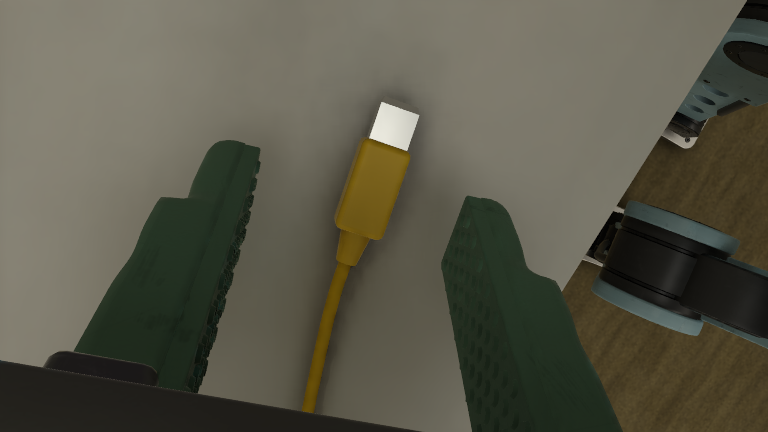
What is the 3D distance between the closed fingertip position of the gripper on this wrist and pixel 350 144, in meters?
0.054

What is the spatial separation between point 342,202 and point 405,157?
23 millimetres

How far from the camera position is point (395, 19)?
199mm

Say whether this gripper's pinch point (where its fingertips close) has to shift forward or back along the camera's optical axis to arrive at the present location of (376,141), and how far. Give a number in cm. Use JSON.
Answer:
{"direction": "forward", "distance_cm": 3.9}

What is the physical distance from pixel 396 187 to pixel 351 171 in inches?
0.56

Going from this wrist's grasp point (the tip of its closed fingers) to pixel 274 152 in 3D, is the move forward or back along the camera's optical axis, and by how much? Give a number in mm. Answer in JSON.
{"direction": "forward", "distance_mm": 48}

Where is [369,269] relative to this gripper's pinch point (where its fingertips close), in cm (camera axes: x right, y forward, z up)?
(0.2, 5.8, -1.9)

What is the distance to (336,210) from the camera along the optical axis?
0.665 feet

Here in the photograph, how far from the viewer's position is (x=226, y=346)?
0.685 feet

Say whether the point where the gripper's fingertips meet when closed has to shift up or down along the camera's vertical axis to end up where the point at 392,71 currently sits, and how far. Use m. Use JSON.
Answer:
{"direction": "up", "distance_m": 0.042}

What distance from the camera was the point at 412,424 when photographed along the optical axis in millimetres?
220

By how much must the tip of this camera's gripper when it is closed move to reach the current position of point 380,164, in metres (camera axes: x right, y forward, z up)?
(0.006, 0.039, 0.013)

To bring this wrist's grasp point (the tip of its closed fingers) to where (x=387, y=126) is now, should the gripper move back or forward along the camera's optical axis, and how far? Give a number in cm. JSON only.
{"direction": "forward", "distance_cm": 4.0}

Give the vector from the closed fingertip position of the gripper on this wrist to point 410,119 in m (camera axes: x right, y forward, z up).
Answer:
(0.014, 0.041, 0.026)

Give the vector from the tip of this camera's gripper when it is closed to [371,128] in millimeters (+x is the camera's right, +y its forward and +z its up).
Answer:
(3, 43, 24)

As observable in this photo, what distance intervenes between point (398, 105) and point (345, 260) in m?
0.049

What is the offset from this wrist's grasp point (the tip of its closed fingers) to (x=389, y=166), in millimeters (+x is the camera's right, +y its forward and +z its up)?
(8, 40, 13)

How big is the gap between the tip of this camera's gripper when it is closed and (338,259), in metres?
0.050

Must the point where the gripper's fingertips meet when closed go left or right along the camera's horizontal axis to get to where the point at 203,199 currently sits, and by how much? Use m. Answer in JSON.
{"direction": "left", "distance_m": 0.026}

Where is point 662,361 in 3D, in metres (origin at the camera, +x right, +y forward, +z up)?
(0.448, 1.063, -0.234)
